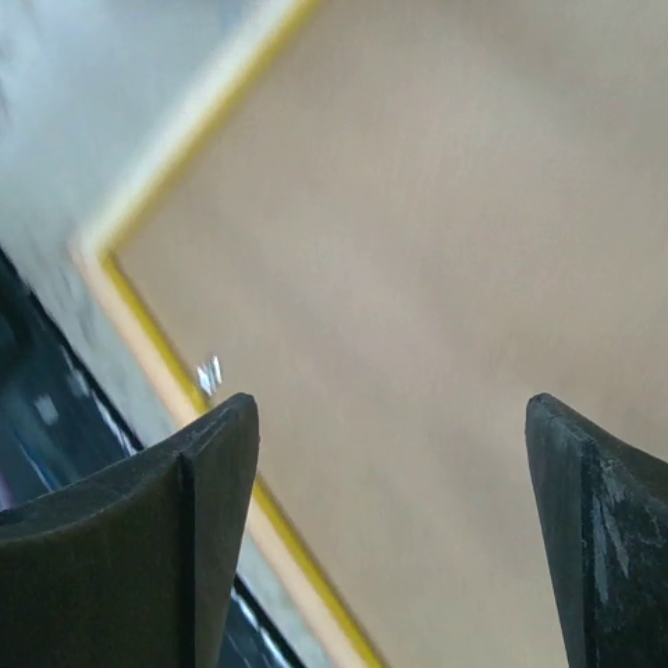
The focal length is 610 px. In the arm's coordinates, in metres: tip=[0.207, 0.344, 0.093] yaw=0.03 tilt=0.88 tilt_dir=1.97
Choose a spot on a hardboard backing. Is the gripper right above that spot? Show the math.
Hardboard backing: pixel (618, 205)
Where the gripper would land: (484, 364)
Offset right in the image ≈ 0.047 m
Offset up in the image ≈ 0.057 m
Image right, in the arm's axes = (cos(yaw), sin(yaw)) = (cos(0.03), sin(0.03)) = (1.000, 0.030)
Image up, in the arm's axes = (-sin(yaw), cos(yaw)) = (-0.030, 1.000)
Move = offset right × image right + offset up × image up = 0.047 × (1.000, 0.030) + 0.057 × (-0.030, 1.000) = (0.045, 0.058) m
Goal = tip + move = (0.207, 0.344) + (0.045, 0.058) = (0.252, 0.402) m
Distance to move = √(0.045² + 0.058²) = 0.073 m
Lined up (within 0.02 m)? 0.073 ≥ 0.02, so no
